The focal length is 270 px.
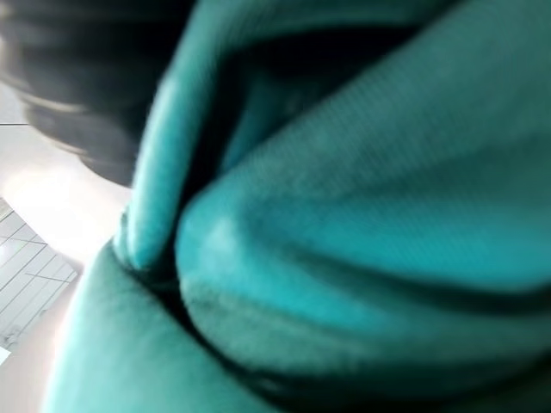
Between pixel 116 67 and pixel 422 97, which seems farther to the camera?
pixel 116 67

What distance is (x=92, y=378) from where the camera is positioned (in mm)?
65

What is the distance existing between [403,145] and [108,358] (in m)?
0.084

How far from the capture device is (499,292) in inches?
2.25

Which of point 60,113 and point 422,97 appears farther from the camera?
point 60,113

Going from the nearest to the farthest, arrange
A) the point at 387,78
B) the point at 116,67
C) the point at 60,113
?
the point at 387,78 < the point at 116,67 < the point at 60,113

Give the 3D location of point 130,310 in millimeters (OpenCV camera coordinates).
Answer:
(-35, 24, 73)

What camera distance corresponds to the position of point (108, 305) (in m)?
0.077

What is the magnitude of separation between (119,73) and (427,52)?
0.240ft

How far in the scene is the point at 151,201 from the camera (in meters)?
0.067

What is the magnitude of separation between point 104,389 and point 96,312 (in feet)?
0.072

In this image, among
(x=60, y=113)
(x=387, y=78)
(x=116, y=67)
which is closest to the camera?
(x=387, y=78)

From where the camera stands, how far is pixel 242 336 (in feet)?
0.208

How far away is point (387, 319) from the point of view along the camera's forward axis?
55 millimetres

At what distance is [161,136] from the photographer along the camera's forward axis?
6.1 cm

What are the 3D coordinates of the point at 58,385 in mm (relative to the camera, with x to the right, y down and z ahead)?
(-55, 45, 73)

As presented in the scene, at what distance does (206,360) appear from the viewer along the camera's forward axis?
6.0cm

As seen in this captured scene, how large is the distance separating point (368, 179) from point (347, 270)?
2.3cm

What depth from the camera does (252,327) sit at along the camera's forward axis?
63 mm

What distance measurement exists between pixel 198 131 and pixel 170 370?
0.052 metres

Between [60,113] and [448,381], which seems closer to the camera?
[448,381]

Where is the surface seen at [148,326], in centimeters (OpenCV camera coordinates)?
(-2.8, 2.7, 6.8)
